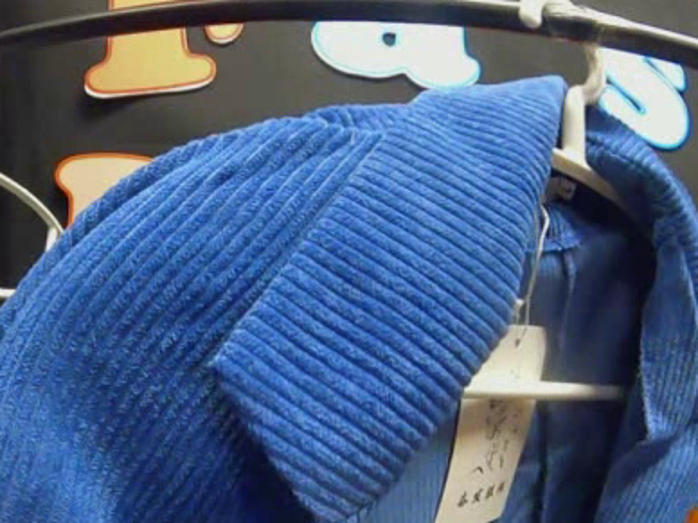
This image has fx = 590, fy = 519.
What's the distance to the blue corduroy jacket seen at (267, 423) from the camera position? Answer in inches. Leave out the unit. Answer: 4.2
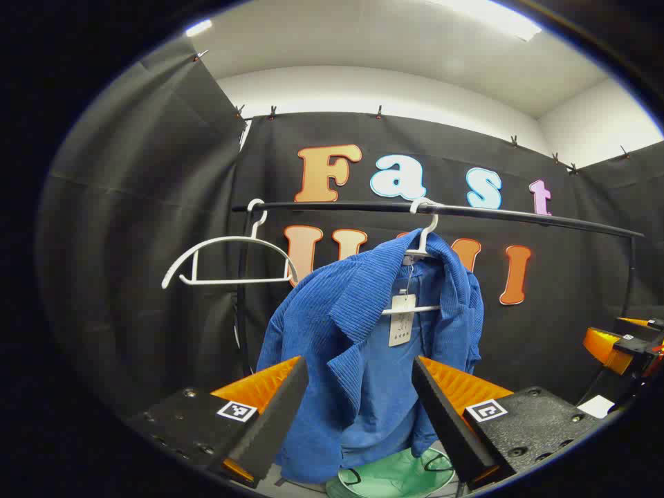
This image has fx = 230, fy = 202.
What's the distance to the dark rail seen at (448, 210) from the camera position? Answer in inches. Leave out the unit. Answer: 11.5
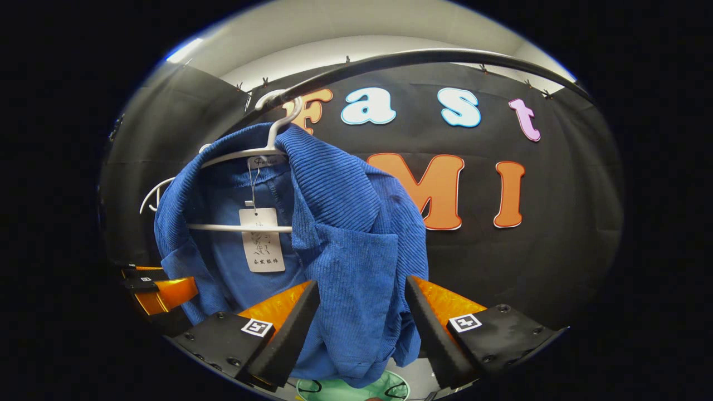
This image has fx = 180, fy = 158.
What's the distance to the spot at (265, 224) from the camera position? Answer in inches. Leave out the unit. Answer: 8.1
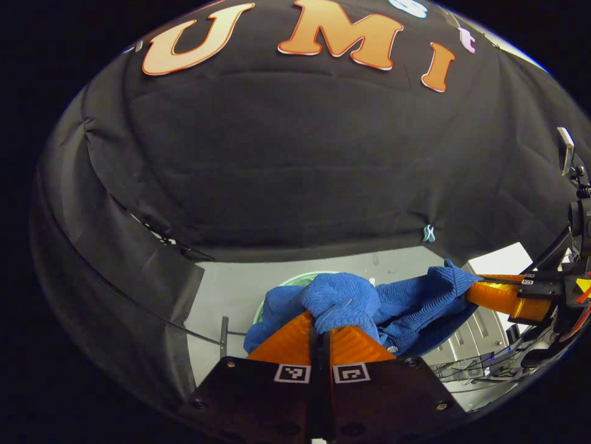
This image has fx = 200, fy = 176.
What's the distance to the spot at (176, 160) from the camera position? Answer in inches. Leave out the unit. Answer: 20.7
